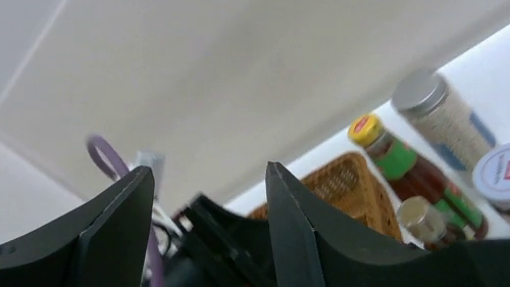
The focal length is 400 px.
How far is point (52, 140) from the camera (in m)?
0.97
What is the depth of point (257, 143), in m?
0.87
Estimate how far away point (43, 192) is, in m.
1.03
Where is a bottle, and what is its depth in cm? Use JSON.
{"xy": [411, 176], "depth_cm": 39.0}
